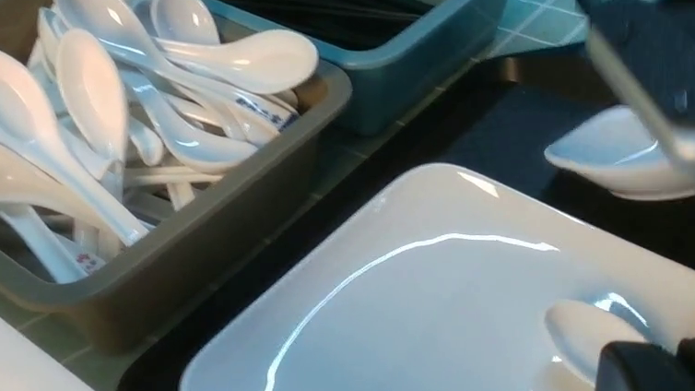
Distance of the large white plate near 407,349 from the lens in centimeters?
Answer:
44.4
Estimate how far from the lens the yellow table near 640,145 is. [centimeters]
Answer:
Yellow table not visible
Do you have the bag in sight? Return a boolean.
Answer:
False
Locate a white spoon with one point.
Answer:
587,328
